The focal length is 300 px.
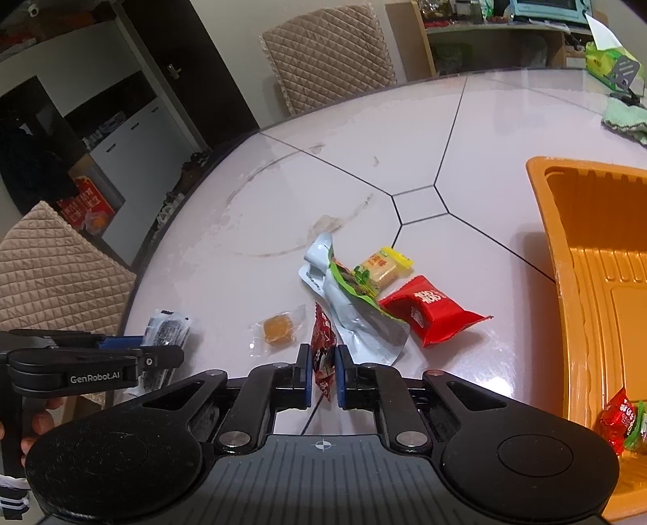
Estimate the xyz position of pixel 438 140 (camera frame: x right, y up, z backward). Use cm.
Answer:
(14.2, 17.1, -32.5)

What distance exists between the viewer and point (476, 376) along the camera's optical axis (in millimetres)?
162

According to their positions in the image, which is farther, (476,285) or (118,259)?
(118,259)

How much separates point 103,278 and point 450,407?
961 millimetres

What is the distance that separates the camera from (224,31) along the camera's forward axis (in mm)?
926

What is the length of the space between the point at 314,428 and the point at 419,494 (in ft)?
0.498

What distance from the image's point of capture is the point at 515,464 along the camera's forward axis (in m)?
0.042

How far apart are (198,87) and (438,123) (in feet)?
9.656

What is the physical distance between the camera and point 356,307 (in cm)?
19.4

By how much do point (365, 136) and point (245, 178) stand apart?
0.619ft

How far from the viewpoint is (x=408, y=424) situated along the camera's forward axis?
0.203ft

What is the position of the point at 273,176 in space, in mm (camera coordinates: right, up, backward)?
(-69, 143, -400)

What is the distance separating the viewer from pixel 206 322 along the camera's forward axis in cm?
27.2

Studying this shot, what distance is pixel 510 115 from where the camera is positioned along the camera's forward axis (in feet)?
1.034

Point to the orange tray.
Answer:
(574, 259)

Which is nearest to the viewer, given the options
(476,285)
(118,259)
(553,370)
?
(553,370)

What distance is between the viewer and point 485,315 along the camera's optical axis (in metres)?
0.183

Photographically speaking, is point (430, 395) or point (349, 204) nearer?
point (430, 395)
